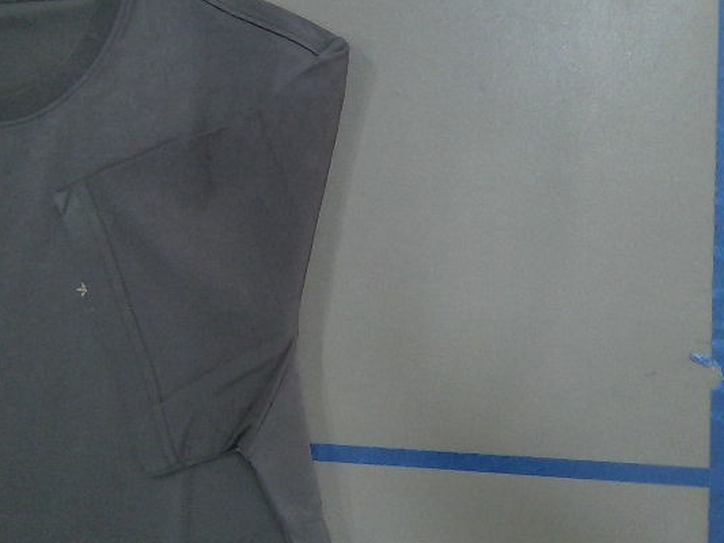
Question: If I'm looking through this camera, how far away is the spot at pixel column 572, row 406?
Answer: 330 millimeters

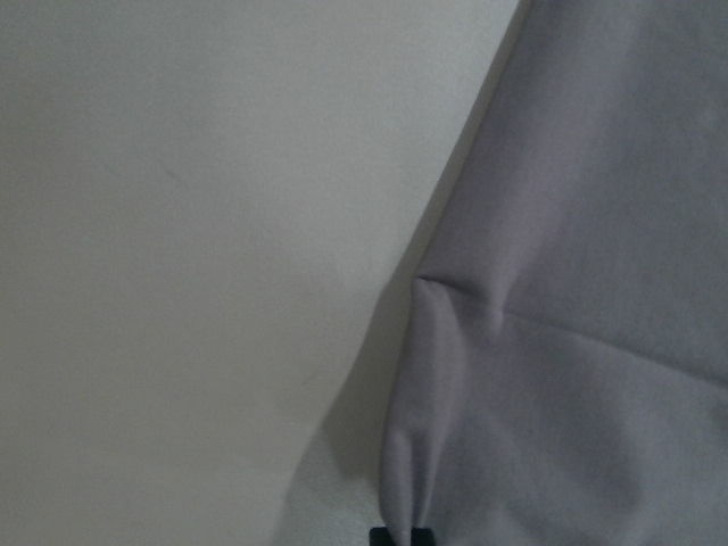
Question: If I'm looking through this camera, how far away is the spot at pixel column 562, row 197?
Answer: 186 millimeters

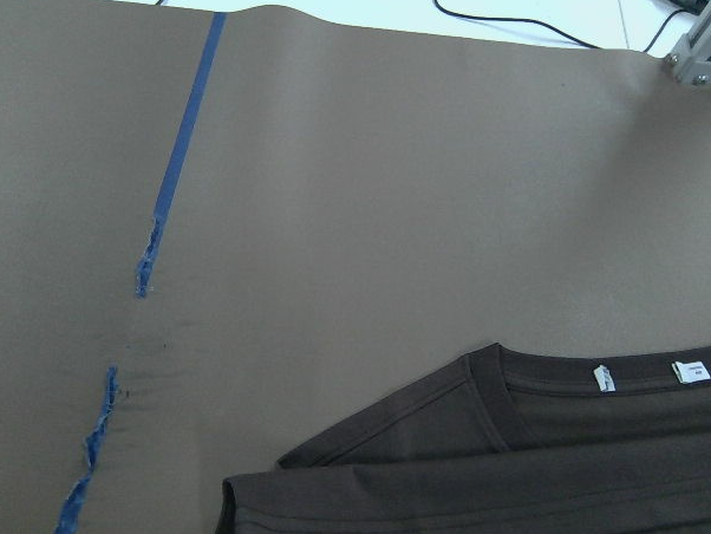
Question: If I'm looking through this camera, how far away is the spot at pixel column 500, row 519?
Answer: 287 millimeters

